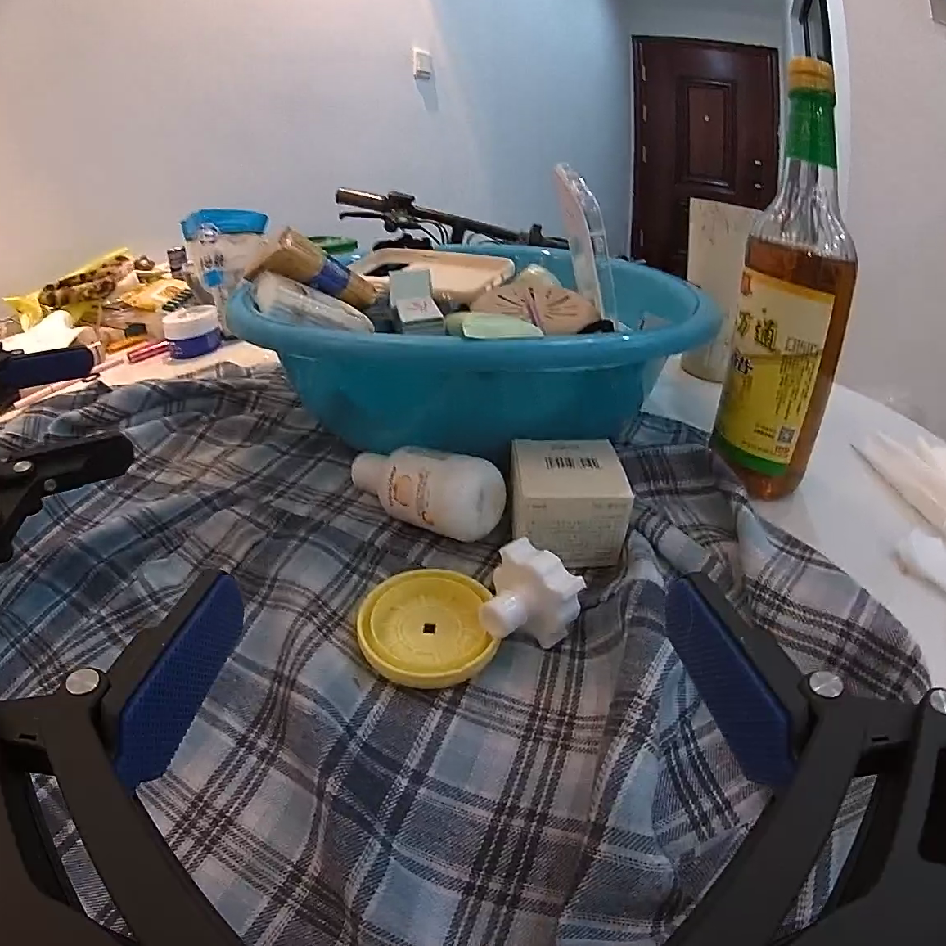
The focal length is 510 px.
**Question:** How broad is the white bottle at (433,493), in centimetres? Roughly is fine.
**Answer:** approximately 4 cm

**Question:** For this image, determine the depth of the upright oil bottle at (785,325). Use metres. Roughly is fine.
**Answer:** approximately 0.22 m

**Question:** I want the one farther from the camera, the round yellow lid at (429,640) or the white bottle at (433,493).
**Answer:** the white bottle

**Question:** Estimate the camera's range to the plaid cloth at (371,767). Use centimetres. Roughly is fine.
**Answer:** approximately 14 cm

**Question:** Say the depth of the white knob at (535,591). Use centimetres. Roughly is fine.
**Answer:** approximately 18 cm

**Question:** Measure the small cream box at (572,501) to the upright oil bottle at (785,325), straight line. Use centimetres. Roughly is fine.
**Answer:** approximately 15 cm

